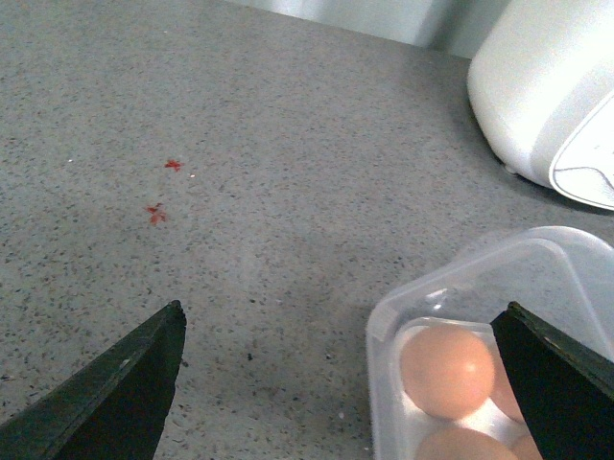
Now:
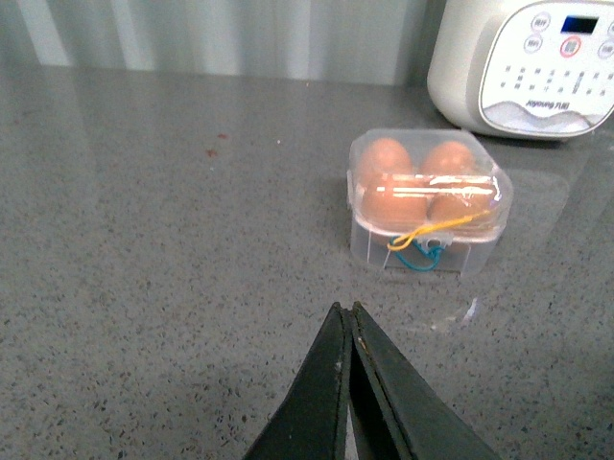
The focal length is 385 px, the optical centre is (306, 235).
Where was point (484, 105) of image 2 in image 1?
[558, 168]
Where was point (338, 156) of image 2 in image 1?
[351, 232]
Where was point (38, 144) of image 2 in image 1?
out of view
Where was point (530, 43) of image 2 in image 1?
out of view
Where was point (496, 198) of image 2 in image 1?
out of view
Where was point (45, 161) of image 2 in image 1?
out of view
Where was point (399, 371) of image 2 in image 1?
on the gripper
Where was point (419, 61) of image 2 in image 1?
[454, 20]
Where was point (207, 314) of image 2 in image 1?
out of view
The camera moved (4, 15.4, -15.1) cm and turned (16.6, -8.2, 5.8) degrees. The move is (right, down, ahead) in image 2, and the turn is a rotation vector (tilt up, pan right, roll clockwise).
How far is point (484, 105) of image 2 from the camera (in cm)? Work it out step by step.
Same point in image 1: (558, 168)
Lens distortion: small
With the camera's turn undone = (558, 168) rotated by (-16.6, 8.2, -5.8) degrees = (636, 249)
Shift in x = 636 - 484 = 152 px
Pixels from centre = 636 - 306 = 330 px
Depth = (focal length * move right - pixels from centre * move ahead) / shift = (385 * 4 - 330 * (-15.1)) / 152 = (1540 - (-4983)) / 152 = 6523 / 152 = 42.9 cm
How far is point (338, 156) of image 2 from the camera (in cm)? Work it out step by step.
Same point in image 1: (351, 232)
Lens distortion: small
With the camera's turn undone = (351, 232) rotated by (-16.6, 8.2, -5.8) degrees = (417, 340)
Shift in y = 340 - 156 = 184 px
Pixels from centre = 340 - 235 = 105 px
Depth = (focal length * move down - pixels from centre * move ahead) / shift = (385 * 15.4 - 105 * (-15.1)) / 184 = (5929 - (-1585.5)) / 184 = 7514.5 / 184 = 40.8 cm
